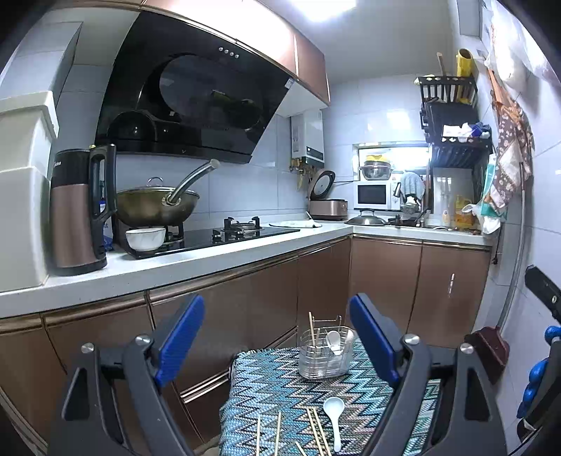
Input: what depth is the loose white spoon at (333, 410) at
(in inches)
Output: Around 14.2 in.
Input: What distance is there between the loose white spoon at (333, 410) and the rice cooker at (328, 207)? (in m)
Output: 1.462 m
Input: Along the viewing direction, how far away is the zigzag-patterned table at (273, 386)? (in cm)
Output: The depth is 47.0 cm.
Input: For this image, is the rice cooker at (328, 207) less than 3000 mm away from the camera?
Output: yes
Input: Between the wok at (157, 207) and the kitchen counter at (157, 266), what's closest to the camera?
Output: The kitchen counter sits closer.
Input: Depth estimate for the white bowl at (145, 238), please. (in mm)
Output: 444 mm.
